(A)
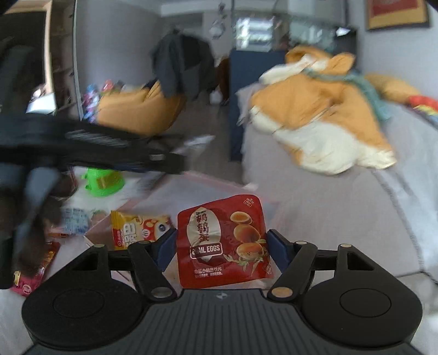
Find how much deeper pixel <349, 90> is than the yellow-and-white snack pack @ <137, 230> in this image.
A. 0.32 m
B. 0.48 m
B
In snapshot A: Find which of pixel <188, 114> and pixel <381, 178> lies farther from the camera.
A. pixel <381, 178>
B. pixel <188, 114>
B
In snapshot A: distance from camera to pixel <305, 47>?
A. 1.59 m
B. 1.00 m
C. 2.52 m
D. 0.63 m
B
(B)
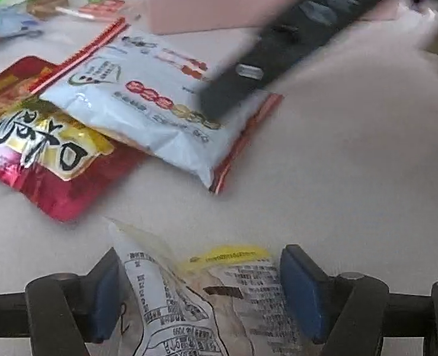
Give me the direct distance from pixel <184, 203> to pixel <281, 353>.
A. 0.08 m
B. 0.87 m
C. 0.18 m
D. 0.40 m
A
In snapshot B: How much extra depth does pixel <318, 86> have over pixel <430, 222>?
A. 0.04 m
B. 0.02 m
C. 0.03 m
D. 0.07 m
D
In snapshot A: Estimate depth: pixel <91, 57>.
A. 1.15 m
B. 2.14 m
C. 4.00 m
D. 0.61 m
B
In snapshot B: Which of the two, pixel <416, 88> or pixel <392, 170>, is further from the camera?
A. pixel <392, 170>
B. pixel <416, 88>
B
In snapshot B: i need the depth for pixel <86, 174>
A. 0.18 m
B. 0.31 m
A
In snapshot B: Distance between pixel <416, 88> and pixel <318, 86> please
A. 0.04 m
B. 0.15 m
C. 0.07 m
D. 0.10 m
C
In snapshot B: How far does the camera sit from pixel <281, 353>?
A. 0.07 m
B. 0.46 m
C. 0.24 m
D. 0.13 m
D
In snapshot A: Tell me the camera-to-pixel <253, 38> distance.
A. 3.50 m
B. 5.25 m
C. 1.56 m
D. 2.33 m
A
